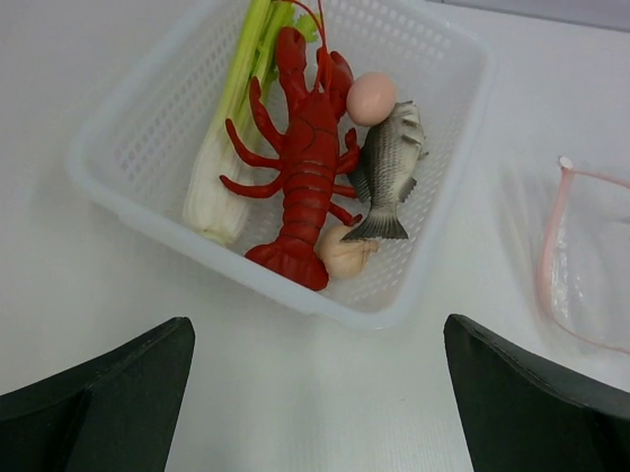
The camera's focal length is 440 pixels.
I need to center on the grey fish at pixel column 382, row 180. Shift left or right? right
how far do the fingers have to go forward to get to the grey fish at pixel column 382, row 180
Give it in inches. 9.5 in
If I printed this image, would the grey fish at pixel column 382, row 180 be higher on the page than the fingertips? yes
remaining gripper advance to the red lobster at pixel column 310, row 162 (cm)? 22.9 cm
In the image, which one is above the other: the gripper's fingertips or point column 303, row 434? the gripper's fingertips
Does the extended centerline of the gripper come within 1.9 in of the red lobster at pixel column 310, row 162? no
